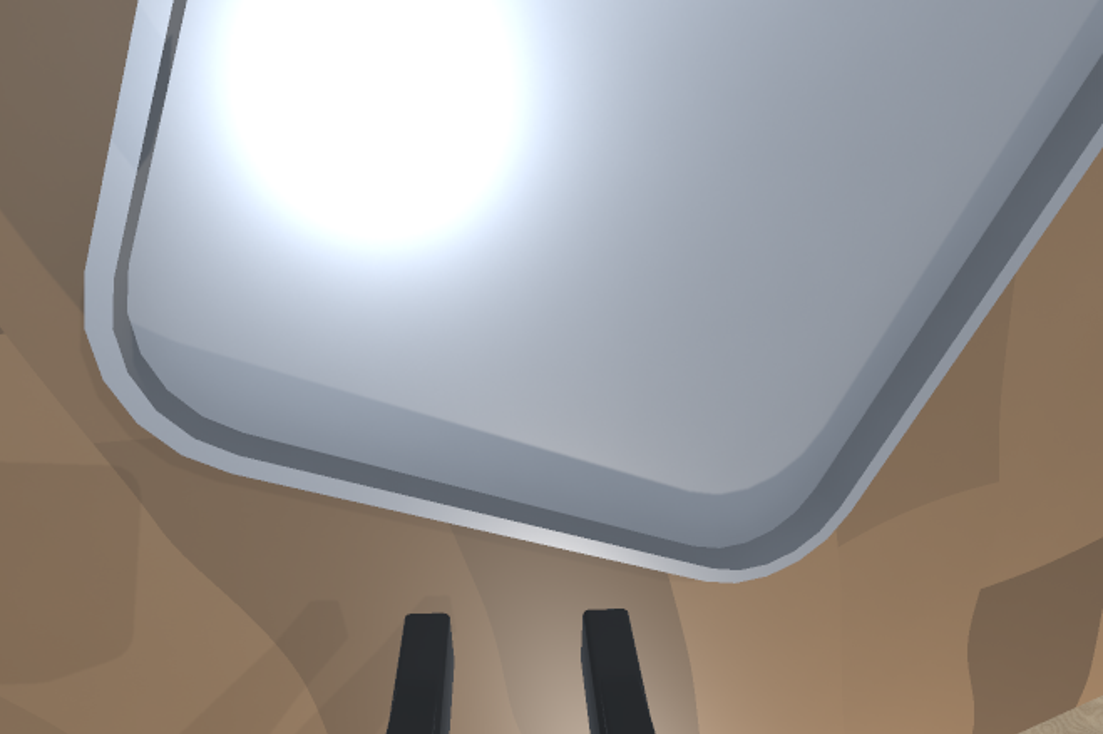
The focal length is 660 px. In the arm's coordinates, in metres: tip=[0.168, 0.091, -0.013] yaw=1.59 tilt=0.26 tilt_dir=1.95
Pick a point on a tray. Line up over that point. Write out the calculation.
Tray: at (578, 239)
Where the gripper would land: (475, 524)
Error right in the picture ≈ 0.029 m
Error up in the picture ≈ 0.062 m
Picture right, in the arm's axes = (cos(yaw), sin(yaw)) = (cos(1.59), sin(1.59)) = (-0.019, 1.000)
Picture up, in the arm's axes = (-sin(yaw), cos(yaw)) = (-1.000, -0.019)
Move = error right × picture right + error up × picture up = 0.029 × (-0.019, 1.000) + 0.062 × (-1.000, -0.019) = (-0.063, 0.028) m
New position = tip + move = (0.168, 0.091) + (-0.063, 0.028) = (0.105, 0.119) m
Length of the move = √((-0.063)² + 0.028²) = 0.069 m
Lined up before moving (within 0.02 m)? 0.069 ≥ 0.02, so no
